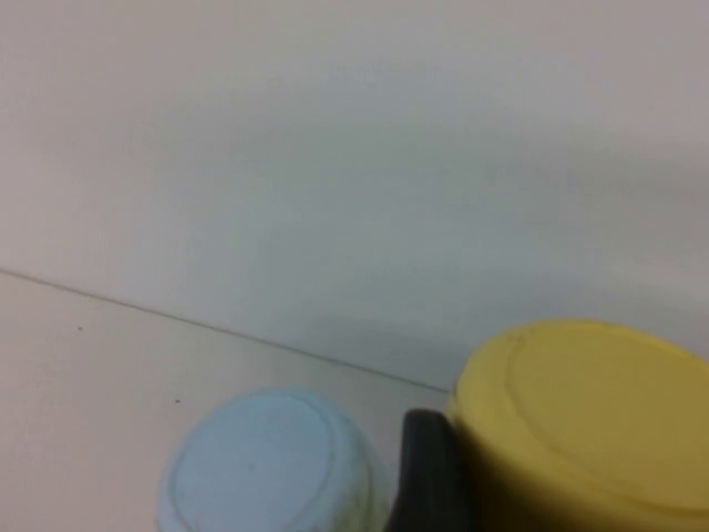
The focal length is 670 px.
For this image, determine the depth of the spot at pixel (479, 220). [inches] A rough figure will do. 10 in.
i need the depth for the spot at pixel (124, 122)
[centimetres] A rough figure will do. 30 cm.
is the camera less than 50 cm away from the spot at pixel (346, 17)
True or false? True.
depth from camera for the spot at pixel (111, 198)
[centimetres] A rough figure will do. 35 cm.
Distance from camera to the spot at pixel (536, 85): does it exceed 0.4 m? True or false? False.
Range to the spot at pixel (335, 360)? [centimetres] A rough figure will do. 37 cm.
